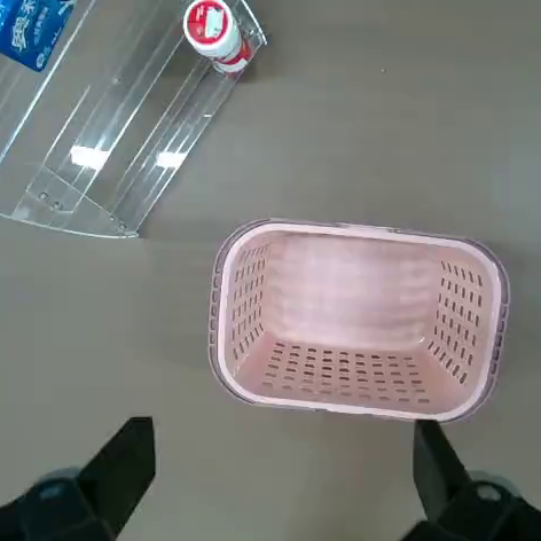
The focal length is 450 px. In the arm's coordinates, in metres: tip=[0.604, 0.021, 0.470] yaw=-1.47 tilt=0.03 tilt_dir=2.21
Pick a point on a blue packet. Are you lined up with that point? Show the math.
Blue packet: at (22, 29)
Spot straight below the gripper: (318, 270)
Gap right in the picture ≈ -0.232 m
Gap up in the picture ≈ 0.226 m
Picture right, in the arm's axes = (cos(yaw), sin(yaw)) = (cos(-1.47), sin(-1.47)) = (0.101, -0.995)
Picture up, in the arm's axes = (-sin(yaw), cos(yaw)) = (0.995, 0.101)
Move = gap right × picture right + gap up × picture up = -0.232 × (0.101, -0.995) + 0.226 × (0.995, 0.101) = (0.201, 0.254) m
Target = tip + move = (0.604, 0.021) + (0.201, 0.254) = (0.805, 0.275) m
Distance to move = √(0.201² + 0.254²) = 0.324 m
Lined up (within 0.02 m)? 0.324 ≥ 0.02, so no
